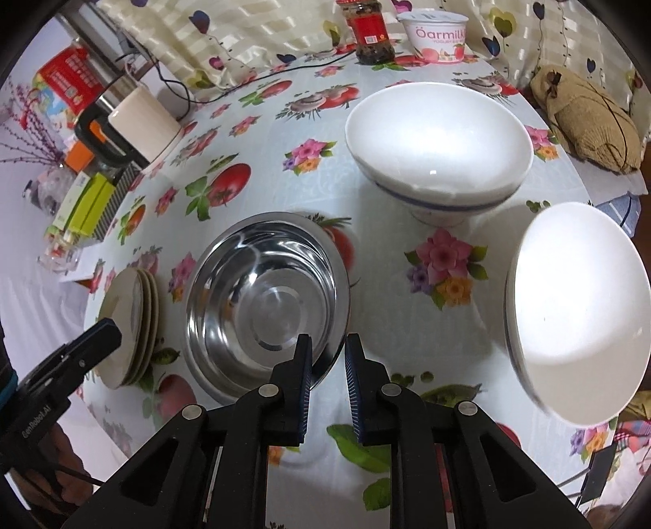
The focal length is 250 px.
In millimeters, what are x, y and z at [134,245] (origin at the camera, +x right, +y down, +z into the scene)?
(-305, -50, 316)

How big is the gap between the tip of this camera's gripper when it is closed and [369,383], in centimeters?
4.6

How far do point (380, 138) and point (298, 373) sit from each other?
14.1 cm

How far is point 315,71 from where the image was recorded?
0.342 metres

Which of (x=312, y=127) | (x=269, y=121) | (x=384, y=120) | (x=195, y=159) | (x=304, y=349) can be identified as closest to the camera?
(x=304, y=349)

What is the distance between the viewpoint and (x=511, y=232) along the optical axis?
5.57 inches

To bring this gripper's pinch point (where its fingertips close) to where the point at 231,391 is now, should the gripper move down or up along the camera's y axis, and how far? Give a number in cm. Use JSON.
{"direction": "down", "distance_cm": 3.7}

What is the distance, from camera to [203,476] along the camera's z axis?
0.163 ft

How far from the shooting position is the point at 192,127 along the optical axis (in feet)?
1.420

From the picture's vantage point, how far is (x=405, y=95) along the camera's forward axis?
132mm

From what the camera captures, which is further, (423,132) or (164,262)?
(164,262)

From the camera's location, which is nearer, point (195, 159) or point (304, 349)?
point (304, 349)

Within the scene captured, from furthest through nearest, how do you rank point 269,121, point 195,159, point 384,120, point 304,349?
point 195,159
point 269,121
point 384,120
point 304,349

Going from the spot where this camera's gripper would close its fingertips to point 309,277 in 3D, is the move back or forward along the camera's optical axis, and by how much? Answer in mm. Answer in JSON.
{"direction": "forward", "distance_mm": 46}

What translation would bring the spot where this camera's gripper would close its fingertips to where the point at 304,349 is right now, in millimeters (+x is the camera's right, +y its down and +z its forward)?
(-10, -4, -22)

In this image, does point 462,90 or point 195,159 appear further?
point 195,159

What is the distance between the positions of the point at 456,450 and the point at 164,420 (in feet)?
0.830

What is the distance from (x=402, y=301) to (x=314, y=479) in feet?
0.440

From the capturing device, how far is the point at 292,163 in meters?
0.241

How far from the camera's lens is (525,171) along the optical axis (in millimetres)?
82

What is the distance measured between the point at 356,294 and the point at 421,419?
0.354ft

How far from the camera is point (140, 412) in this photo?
197 mm

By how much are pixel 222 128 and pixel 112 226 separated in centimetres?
33.3

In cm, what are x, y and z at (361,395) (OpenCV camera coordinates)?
(1.3, 4.1, 8.0)

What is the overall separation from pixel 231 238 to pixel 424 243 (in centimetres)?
13.6

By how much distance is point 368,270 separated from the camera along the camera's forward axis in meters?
0.170

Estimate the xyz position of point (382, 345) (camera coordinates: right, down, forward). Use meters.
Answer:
(0.036, 0.043, 0.149)
